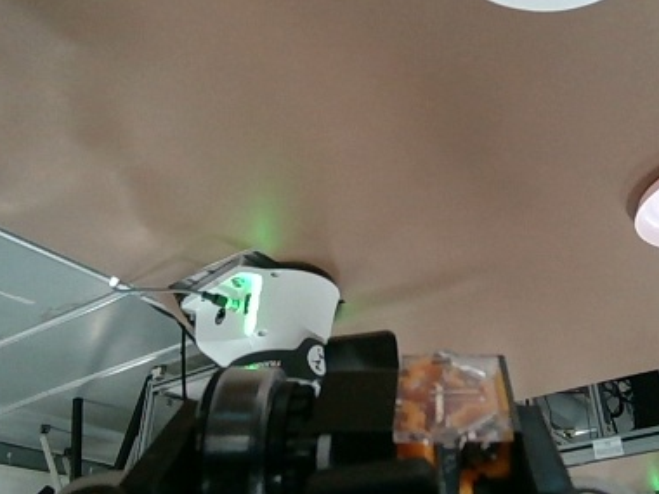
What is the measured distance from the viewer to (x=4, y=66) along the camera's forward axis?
580 mm

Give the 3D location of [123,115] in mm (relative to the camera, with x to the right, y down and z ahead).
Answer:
(-186, -121, 628)

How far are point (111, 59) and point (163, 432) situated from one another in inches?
19.19

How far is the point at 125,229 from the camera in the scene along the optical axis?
31.55 inches

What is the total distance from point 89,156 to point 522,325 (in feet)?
2.223

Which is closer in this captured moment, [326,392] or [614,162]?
[326,392]

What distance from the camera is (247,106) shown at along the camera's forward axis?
613 millimetres

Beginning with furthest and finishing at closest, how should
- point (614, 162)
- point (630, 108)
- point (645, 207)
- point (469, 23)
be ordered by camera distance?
point (645, 207), point (614, 162), point (630, 108), point (469, 23)

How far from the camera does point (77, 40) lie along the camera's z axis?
1.809ft

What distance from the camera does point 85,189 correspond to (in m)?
0.736

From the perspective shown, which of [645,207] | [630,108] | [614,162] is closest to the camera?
[630,108]

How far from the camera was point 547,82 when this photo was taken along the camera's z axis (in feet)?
1.879

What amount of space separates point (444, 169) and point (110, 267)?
450 mm

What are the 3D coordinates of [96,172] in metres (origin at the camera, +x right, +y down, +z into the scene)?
(-0.235, -0.077, 0.707)

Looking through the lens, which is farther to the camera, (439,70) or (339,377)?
(439,70)

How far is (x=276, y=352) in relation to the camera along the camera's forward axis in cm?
83.5

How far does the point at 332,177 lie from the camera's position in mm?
708

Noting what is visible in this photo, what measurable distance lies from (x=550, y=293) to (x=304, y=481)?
0.864 metres

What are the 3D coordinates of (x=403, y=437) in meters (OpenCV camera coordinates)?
(0.015, 0.037, 0.133)

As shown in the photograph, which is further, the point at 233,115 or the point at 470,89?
the point at 233,115

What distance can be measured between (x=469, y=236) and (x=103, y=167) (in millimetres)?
417

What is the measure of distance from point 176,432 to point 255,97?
1.608ft

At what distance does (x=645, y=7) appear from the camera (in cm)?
49.7
